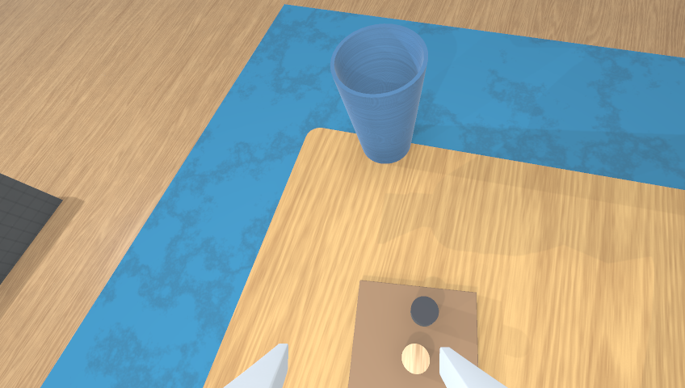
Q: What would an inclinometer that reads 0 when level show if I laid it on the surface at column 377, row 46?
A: ~84°
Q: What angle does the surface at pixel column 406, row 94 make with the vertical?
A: ~5°
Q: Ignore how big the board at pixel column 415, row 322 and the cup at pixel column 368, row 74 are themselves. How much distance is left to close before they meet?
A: ~11.5 cm
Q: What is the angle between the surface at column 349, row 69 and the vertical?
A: ~6°
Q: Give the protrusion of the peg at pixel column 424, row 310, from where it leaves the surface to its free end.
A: ~2.1 cm
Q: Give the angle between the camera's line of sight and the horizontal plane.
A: ~64°
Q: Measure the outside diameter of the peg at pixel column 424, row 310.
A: ~2.0 cm
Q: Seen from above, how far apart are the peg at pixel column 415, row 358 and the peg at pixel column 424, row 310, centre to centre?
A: ~3.3 cm
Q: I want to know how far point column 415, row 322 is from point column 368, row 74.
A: ~20.7 cm
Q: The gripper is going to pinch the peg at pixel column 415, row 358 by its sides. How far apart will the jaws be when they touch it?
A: ~1.9 cm
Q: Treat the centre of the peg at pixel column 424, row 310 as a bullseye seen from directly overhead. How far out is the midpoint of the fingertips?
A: ~4.4 cm
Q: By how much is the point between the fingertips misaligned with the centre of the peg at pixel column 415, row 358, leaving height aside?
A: ~2.5 cm
